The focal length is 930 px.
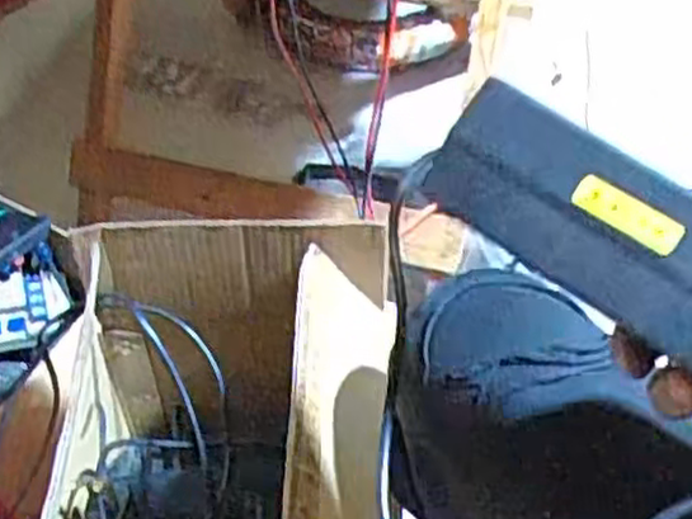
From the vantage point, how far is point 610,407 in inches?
18.92

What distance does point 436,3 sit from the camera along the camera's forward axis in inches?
49.60

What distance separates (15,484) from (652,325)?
61.7cm

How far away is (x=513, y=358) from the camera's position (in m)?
0.50

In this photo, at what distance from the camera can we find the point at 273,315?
69.1 cm

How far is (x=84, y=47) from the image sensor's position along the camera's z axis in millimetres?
1283

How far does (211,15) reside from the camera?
120.6 cm

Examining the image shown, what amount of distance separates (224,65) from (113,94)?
0.532 feet

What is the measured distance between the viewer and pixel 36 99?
135.8 centimetres

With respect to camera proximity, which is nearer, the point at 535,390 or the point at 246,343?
the point at 535,390

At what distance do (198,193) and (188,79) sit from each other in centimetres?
30.3

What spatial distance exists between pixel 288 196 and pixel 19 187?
0.66m

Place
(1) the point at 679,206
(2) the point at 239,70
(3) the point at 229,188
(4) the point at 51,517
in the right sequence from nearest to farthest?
(1) the point at 679,206 → (4) the point at 51,517 → (3) the point at 229,188 → (2) the point at 239,70

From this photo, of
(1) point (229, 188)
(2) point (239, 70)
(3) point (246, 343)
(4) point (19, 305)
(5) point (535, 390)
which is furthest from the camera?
(2) point (239, 70)

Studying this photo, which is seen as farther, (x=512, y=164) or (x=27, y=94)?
(x=27, y=94)

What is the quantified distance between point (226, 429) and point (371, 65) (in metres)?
0.74

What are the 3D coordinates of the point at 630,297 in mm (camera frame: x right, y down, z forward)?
(104, 14, 347)

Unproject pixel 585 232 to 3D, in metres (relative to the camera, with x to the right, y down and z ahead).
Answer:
(0.089, -0.010, 0.351)

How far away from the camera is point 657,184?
1.122 feet

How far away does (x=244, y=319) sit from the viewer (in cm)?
68.9

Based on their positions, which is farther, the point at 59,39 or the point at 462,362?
the point at 59,39

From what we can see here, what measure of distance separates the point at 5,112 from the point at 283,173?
445mm

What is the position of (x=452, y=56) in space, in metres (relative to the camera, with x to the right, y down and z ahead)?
(0.153, -0.292, 1.343)
